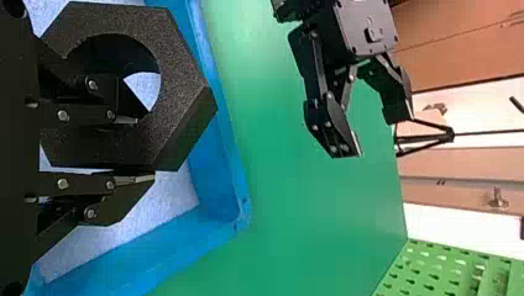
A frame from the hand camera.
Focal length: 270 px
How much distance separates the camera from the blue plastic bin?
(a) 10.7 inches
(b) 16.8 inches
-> a
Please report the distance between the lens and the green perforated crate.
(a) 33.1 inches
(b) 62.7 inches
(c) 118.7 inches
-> a
